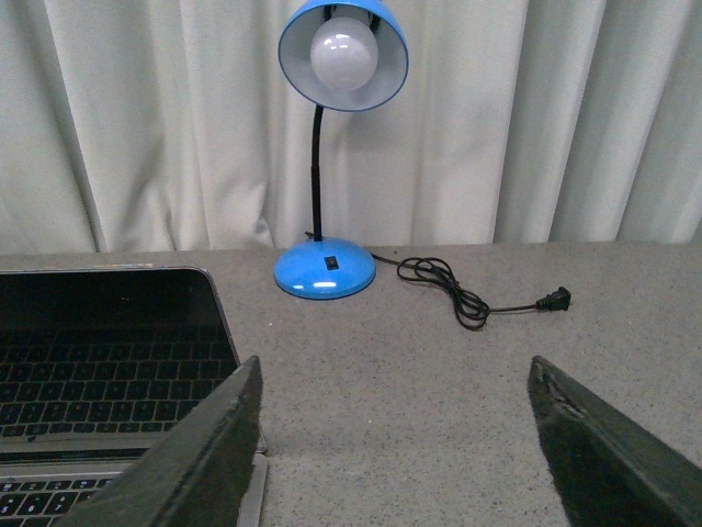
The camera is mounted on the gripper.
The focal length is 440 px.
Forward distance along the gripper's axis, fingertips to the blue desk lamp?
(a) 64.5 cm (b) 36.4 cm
b
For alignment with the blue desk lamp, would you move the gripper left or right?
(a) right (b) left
b
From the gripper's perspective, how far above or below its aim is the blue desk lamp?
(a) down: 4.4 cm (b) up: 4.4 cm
b
